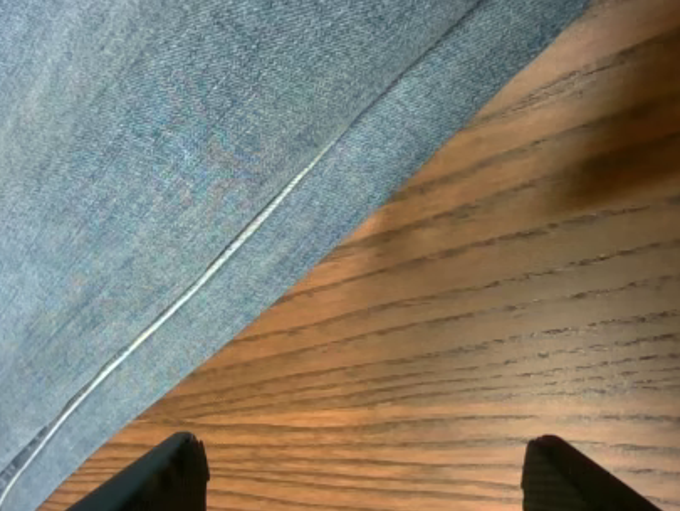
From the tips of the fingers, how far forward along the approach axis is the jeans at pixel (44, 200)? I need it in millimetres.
96mm
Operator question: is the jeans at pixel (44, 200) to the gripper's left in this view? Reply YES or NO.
YES
